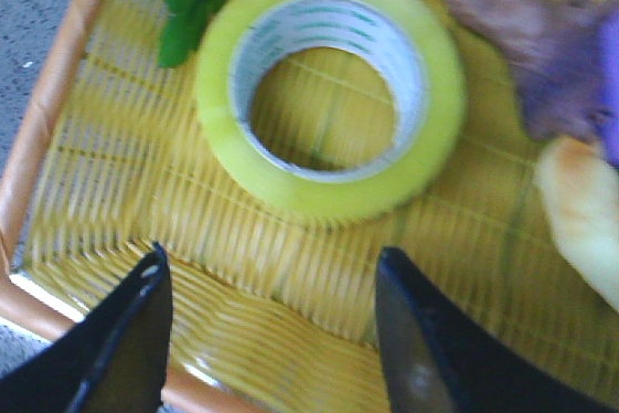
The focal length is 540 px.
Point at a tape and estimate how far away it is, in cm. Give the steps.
Pixel: (348, 9)
Edges: (213, 151), (446, 34)
Span in pixels = √((446 - 213)² + (151 - 34)²) = 261 px
Real span ≈ 11.0 cm
Distance from the camera = focal length × real span / span in pixels = 540 × 11.0 / 261 = 22.8 cm
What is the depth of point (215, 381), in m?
0.191
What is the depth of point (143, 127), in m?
0.262
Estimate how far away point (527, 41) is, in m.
0.248
